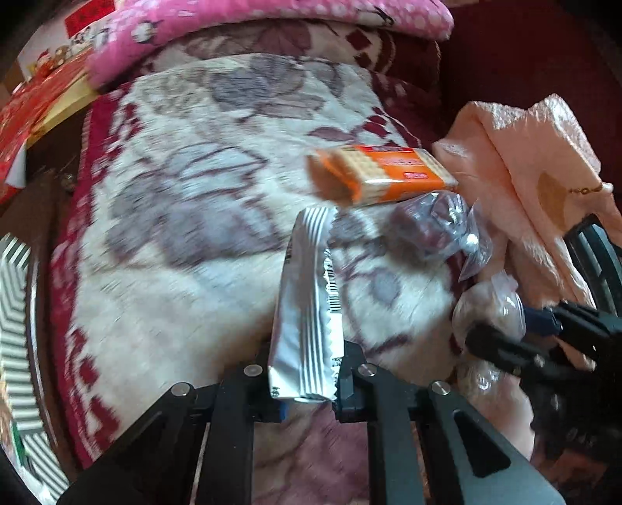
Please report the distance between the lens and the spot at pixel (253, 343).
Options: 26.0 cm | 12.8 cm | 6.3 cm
12.8 cm
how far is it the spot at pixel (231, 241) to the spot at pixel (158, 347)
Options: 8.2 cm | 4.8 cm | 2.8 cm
8.2 cm
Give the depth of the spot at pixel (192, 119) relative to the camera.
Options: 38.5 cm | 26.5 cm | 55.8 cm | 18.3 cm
18.3 cm
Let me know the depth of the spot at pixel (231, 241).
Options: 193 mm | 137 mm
137 mm
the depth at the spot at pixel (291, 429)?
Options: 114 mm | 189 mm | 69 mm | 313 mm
114 mm
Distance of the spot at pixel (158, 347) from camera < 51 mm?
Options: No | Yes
No
